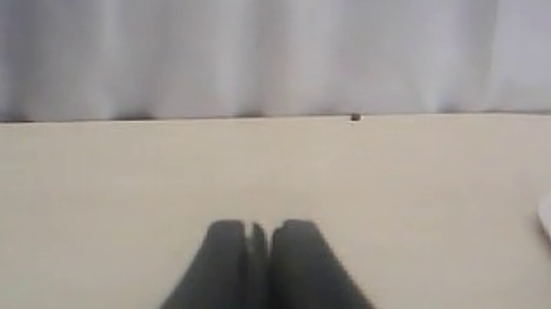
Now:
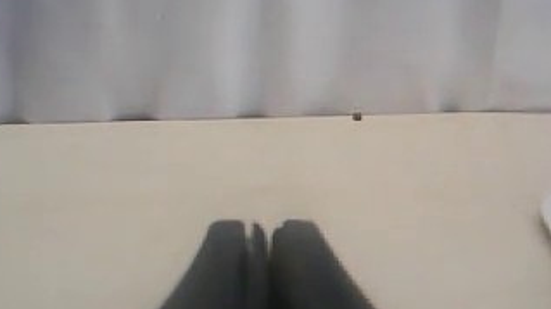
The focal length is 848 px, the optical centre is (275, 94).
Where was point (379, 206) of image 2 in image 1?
[377, 206]
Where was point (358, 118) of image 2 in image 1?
[356, 118]
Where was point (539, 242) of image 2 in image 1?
[537, 243]
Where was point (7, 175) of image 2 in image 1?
[6, 174]
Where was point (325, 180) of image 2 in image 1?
[323, 180]
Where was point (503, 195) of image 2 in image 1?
[501, 196]
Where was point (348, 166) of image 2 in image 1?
[346, 166]
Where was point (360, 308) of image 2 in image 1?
on the gripper
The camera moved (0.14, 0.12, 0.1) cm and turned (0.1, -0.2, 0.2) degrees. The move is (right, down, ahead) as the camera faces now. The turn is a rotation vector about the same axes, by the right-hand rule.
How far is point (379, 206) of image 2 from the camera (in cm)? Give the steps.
Match in image 1: (377, 206)
Lens distortion: small
Without the rotation = (377, 206) rotated by (-0.1, 0.2, -0.2) degrees = (380, 207)
Shift in x = 380 - 379 = 1 px, too small to triangulate
Depth: about 56.6 cm
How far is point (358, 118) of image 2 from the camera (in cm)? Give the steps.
Match in image 1: (356, 118)
Lens distortion: small
Without the rotation = (356, 118) rotated by (-0.1, 0.2, -0.2) degrees = (359, 119)
Shift in x = 359 - 358 = 1 px, too small to triangulate
Depth: about 69.3 cm
